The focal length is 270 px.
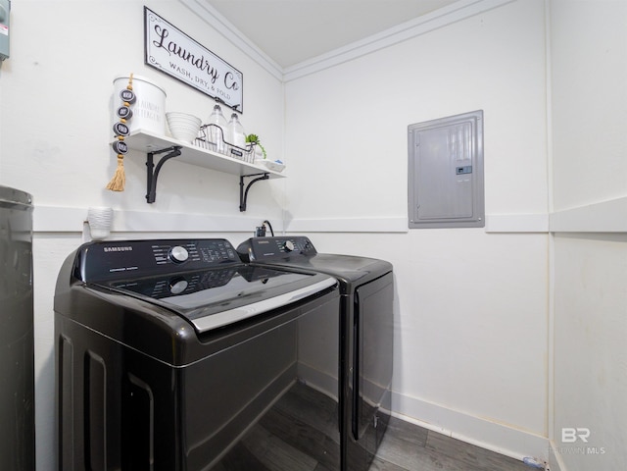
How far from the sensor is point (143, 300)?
0.62 meters

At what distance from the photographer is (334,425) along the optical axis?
0.98m

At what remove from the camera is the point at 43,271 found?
3.13ft

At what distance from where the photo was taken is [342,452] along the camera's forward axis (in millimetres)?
1044

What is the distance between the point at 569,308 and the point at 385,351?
830mm

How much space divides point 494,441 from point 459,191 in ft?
4.39

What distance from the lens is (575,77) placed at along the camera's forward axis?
1032mm

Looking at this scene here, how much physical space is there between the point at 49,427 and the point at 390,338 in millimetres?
1520

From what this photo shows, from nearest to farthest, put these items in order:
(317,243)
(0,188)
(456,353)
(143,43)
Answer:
1. (0,188)
2. (143,43)
3. (456,353)
4. (317,243)

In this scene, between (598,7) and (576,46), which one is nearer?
(598,7)

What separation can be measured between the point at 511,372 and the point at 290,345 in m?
1.34

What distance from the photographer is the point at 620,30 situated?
0.74 metres

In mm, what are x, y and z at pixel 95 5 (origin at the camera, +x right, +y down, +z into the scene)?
(-891, -939, 1085)

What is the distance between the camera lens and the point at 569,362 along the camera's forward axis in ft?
3.61

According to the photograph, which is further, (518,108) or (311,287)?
(518,108)

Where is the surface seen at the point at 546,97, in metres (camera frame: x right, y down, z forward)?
(1.15, -0.68, 1.31)

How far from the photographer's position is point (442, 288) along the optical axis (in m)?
1.55

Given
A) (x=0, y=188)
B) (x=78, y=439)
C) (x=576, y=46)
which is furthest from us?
(x=576, y=46)

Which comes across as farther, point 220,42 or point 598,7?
point 220,42

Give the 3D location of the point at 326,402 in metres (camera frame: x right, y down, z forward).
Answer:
(0.05, 0.58, 0.93)

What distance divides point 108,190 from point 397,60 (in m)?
1.78

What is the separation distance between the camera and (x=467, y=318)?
1.48 metres

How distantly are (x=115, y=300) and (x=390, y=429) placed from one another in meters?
1.63
